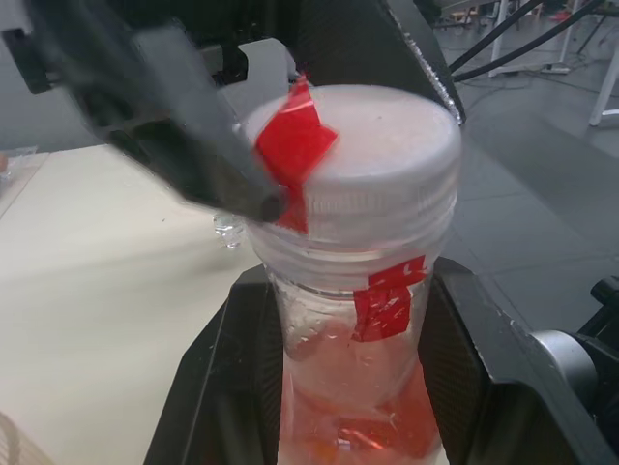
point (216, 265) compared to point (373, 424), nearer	point (373, 424)
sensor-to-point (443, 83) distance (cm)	7.0
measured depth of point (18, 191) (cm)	47.7
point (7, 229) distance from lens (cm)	40.9
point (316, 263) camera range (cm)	6.2
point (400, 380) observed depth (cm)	8.0
